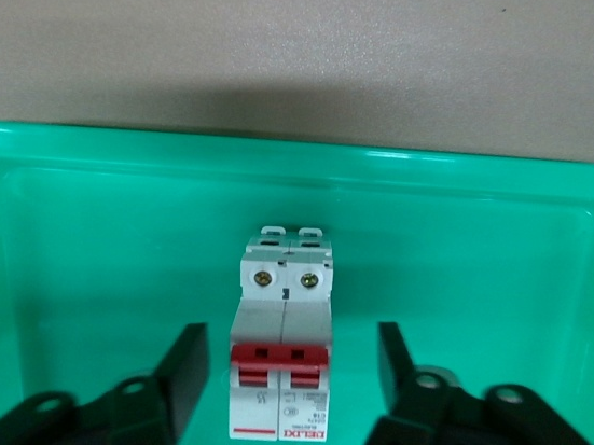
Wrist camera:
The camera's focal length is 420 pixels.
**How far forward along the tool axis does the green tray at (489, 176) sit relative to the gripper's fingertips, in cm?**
About 1.6 cm along the axis.

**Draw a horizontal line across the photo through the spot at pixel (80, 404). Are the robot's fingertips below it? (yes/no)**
No.

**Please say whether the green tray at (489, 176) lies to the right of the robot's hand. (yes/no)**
Yes

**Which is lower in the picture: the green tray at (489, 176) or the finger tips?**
The finger tips are lower in the picture.

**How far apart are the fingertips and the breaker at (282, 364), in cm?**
2.6 cm.

